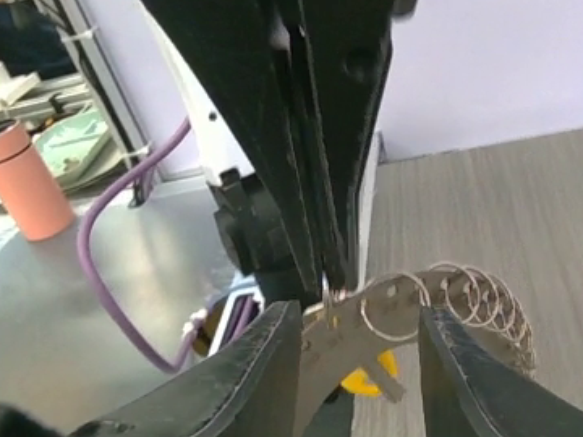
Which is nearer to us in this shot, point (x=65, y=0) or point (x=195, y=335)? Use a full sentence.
Comparing how far point (x=65, y=0) and point (x=195, y=335) are from the camera, the nearer is point (x=195, y=335).
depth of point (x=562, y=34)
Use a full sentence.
Measured from the camera, point (x=562, y=34) is 0.646 m away.
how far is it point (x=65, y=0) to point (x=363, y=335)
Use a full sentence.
Between point (x=65, y=0) and point (x=363, y=335), the distance is 0.631 m.
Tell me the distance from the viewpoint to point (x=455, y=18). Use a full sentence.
Measured from the camera, point (x=455, y=18) is 0.656 m away.
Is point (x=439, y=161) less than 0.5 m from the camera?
No.
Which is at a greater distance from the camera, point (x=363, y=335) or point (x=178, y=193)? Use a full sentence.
Comparing point (x=178, y=193) and point (x=363, y=335), the more distant object is point (x=178, y=193).
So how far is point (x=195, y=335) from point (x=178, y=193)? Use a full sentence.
The segment joining point (x=195, y=335) and point (x=178, y=193) has a length of 0.280 m.
